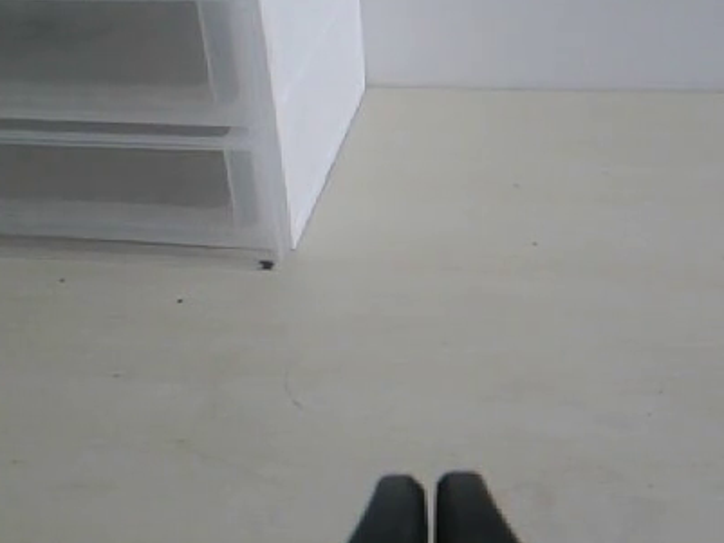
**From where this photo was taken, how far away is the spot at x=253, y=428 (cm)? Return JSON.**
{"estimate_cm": 38.7}

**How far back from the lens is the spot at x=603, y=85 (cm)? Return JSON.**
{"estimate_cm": 65.5}

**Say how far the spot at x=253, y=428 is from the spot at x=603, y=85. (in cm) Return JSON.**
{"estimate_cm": 40.7}

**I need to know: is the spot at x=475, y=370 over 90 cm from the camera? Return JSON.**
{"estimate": false}

